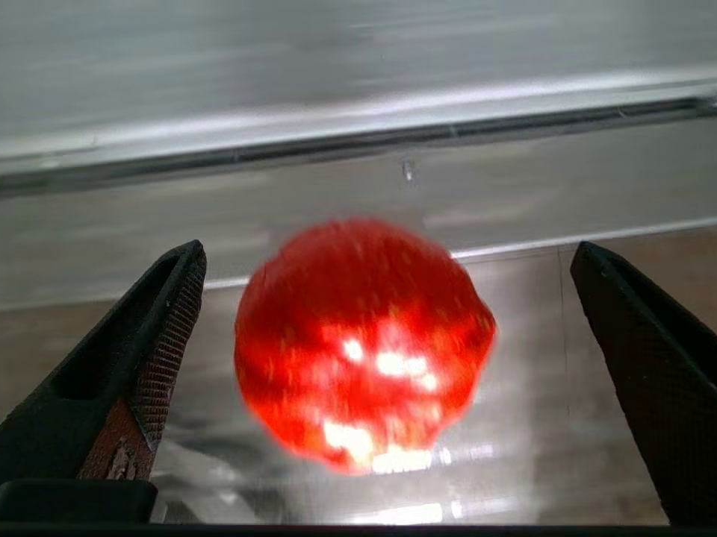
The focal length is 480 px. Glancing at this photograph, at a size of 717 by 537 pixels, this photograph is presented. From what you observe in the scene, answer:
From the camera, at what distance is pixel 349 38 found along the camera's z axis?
20.5 centimetres

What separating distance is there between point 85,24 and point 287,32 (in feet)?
0.274

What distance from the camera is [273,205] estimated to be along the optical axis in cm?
26.4

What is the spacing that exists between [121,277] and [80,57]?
109 millimetres

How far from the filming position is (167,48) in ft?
0.674

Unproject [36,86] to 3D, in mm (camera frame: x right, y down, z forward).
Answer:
(-139, -79, 208)

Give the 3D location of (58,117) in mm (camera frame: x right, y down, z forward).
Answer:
(-134, -68, 214)

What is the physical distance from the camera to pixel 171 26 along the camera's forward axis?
20.2cm

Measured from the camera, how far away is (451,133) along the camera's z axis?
0.263 meters

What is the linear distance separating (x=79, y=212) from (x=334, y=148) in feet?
0.461

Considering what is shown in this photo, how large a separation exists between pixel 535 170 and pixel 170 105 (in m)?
0.178

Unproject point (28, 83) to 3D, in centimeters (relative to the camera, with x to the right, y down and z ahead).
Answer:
(-14.3, -8.0, 20.7)

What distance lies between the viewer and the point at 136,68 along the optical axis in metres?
0.208

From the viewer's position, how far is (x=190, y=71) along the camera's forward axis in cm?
20.9

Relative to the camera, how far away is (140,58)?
207 mm

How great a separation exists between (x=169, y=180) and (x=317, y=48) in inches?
4.36

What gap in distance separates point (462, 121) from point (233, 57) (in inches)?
4.83

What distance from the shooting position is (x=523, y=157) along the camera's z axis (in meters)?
0.253
